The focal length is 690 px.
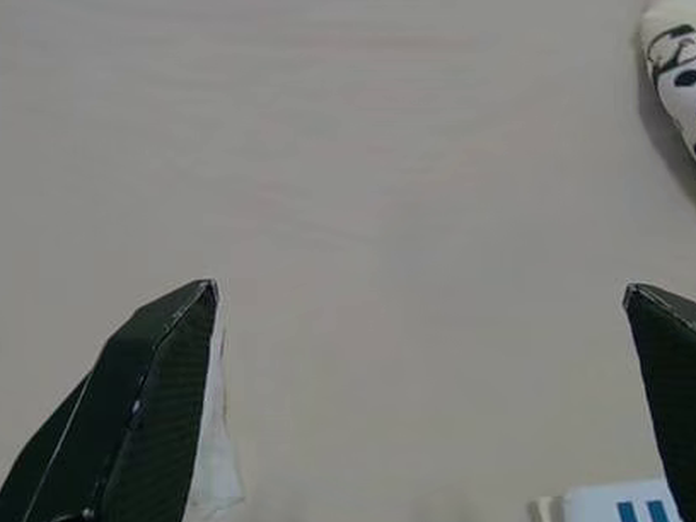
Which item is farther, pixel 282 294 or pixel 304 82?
pixel 304 82

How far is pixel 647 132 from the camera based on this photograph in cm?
54.6

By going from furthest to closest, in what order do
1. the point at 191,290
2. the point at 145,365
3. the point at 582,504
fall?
the point at 582,504, the point at 191,290, the point at 145,365

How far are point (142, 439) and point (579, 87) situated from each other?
0.577m

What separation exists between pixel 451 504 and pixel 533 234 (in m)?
0.199

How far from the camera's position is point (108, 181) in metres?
0.513

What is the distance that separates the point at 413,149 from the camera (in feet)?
1.767

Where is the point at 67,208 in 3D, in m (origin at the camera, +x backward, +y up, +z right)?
(-0.496, 0.037, -0.199)

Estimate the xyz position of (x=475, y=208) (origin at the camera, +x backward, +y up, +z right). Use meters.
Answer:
(-0.498, 0.038, 0.092)

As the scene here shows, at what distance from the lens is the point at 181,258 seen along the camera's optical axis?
469 millimetres

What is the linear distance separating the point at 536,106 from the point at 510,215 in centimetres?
12.8

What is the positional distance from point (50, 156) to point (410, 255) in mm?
284

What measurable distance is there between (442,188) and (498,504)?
230 millimetres

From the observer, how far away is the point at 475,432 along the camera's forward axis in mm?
392

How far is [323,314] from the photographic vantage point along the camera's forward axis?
1.446 ft

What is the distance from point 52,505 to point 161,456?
0.017 metres

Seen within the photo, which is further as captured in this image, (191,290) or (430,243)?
(430,243)

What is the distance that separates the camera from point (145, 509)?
0.259 ft

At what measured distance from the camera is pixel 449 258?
0.469 meters

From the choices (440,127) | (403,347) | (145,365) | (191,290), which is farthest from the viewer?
(440,127)

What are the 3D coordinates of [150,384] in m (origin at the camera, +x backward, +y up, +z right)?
(-0.082, -0.014, -0.023)

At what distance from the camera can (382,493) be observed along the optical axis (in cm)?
37.3

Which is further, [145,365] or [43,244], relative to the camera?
[43,244]
